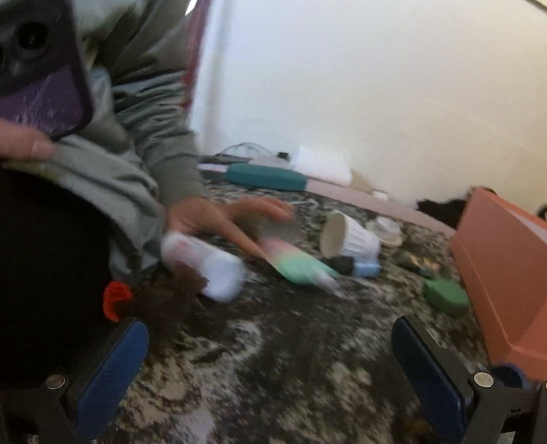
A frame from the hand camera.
[INFO] the spot at <378, 72> distance from viewpoint (cm): 64
[INFO] the spot at <292, 320>/the spot at <94, 385> closer to camera: spot at <94, 385>
[INFO] the spot at <455, 322> depth value (cm): 22
[INFO] farther object (the spot at <330, 86> | the spot at <313, 285>): spot at <330, 86>
